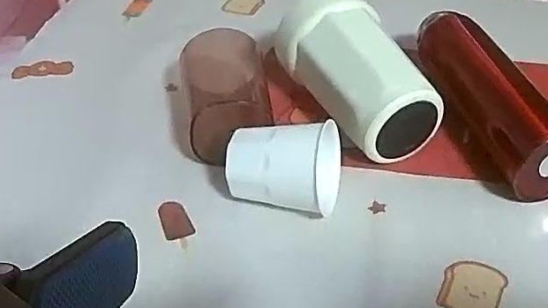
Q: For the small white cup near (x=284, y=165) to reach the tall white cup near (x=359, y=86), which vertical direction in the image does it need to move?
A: up
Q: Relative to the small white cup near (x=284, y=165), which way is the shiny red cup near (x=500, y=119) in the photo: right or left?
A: right
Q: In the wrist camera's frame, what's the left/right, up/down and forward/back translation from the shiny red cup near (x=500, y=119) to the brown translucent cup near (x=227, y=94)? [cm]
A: left by 19.9cm, then up by 1.9cm, then back by 1.5cm
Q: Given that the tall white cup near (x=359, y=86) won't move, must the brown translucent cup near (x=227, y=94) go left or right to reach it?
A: right
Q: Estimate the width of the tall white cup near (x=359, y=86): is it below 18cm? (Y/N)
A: Y
